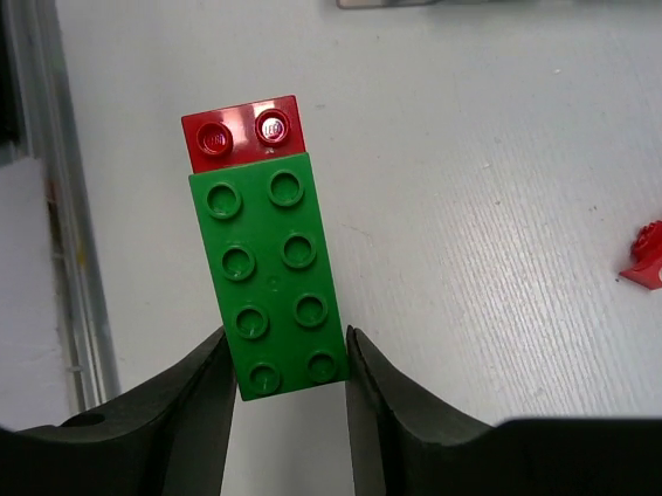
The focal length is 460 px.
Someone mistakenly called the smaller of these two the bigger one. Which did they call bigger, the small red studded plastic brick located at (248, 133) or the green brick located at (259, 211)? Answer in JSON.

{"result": "the small red studded plastic brick"}

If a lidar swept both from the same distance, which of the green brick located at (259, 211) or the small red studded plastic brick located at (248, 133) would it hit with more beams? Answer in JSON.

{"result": "the green brick"}

